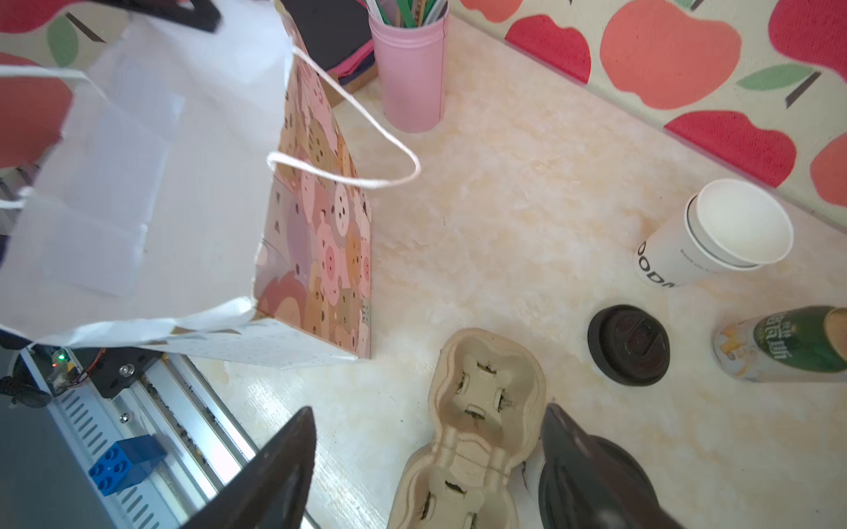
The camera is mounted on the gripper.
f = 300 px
Question: Would lifting the black lid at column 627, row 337 straight up in the picture leave it on the right side of the image?
Answer: yes

Question: Which side, right or left, should the arm veer to avoid clipping the black lid?
Answer: left

